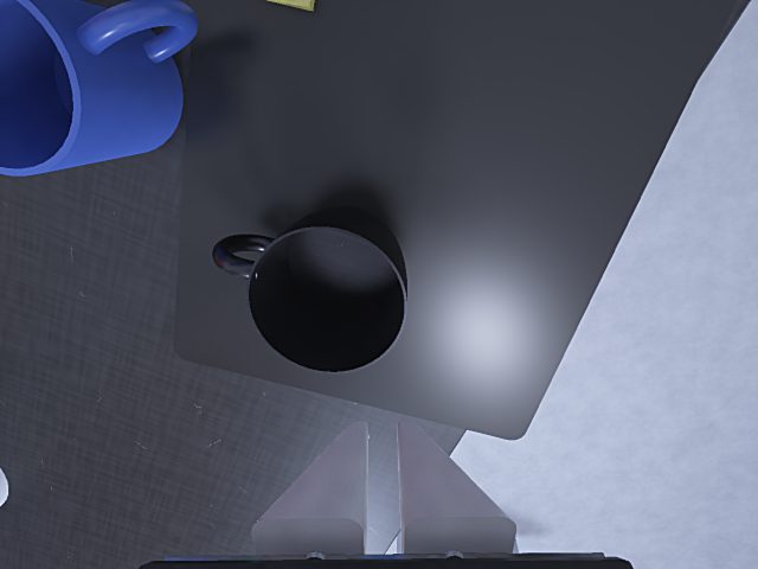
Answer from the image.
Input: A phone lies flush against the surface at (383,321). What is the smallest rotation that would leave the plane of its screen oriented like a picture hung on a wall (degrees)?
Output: 4
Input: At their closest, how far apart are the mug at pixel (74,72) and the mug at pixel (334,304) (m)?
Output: 0.063
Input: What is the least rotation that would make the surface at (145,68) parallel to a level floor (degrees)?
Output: 90
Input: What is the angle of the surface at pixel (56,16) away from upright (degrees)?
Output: 0
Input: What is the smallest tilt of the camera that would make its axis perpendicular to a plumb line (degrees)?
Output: 67
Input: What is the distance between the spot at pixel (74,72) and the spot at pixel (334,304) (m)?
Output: 0.171
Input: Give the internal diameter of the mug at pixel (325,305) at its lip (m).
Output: 0.077
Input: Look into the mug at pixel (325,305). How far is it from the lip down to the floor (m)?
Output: 0.060
